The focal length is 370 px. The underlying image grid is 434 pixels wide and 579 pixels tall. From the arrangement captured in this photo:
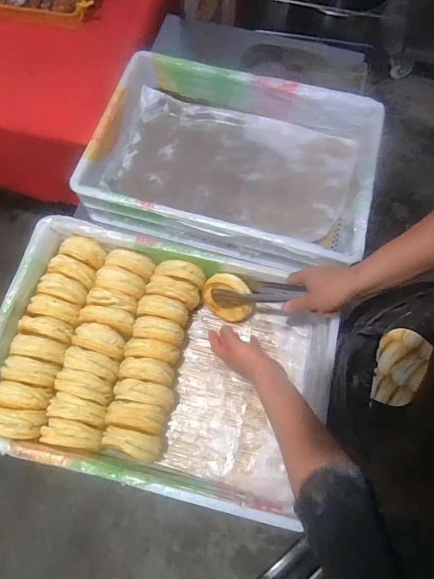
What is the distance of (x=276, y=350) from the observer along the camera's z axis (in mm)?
755

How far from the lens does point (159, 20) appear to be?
1388 millimetres

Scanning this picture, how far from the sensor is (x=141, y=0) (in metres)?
1.350

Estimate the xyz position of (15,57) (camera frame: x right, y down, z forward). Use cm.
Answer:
(-68.0, -78.2, 123.8)

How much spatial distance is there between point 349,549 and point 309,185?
0.743 metres

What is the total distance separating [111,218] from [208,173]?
26.7 cm

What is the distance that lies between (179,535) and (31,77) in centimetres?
172.1

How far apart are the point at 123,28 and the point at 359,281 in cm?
131.7

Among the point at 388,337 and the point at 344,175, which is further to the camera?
the point at 344,175

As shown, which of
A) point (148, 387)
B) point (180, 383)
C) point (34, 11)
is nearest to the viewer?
point (148, 387)

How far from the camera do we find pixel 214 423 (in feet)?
2.322

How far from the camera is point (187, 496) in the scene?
56.5cm

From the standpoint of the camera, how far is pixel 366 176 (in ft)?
2.588

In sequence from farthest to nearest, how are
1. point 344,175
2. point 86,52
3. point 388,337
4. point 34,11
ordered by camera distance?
point 86,52
point 34,11
point 344,175
point 388,337

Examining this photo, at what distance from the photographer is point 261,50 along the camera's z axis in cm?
93.1

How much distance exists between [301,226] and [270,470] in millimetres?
523

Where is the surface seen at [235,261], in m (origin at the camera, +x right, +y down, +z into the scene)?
(0.035, -0.053, 0.699)

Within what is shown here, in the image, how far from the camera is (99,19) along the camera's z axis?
4.127ft

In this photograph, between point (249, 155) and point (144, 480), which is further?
point (249, 155)

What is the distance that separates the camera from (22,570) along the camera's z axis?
142.2cm

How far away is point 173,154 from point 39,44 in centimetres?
76.1

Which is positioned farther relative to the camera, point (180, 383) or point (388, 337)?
point (180, 383)

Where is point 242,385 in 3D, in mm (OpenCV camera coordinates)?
(50, 190, 731)
